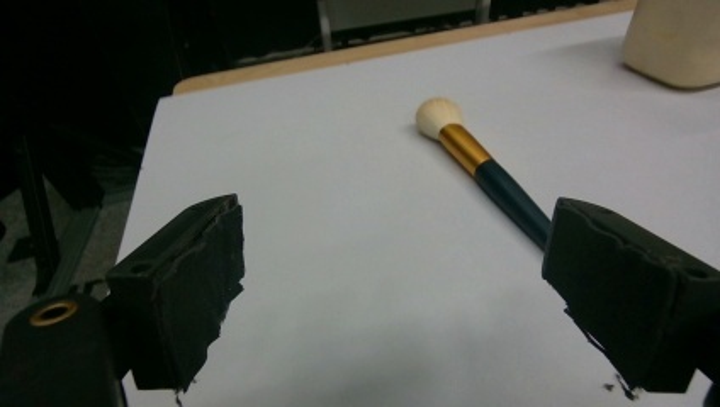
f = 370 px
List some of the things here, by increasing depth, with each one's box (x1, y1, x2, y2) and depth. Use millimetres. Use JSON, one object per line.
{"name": "makeup brush", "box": [416, 98, 550, 251], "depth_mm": 268}
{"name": "beige container", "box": [623, 0, 720, 88], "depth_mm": 296}

